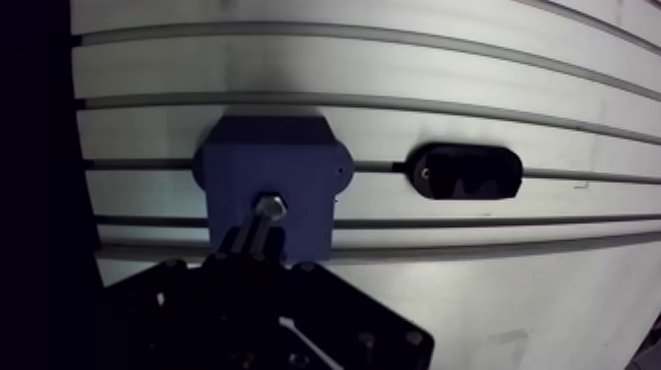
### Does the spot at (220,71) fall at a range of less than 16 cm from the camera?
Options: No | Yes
No

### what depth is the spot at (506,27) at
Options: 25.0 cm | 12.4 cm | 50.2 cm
25.0 cm

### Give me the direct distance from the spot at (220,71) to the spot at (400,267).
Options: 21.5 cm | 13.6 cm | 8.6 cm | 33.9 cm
21.5 cm

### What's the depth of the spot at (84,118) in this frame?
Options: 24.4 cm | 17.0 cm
24.4 cm

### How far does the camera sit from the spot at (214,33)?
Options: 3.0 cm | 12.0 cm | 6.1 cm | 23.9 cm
23.9 cm

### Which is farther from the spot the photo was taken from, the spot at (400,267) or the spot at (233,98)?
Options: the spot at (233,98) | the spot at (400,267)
the spot at (400,267)

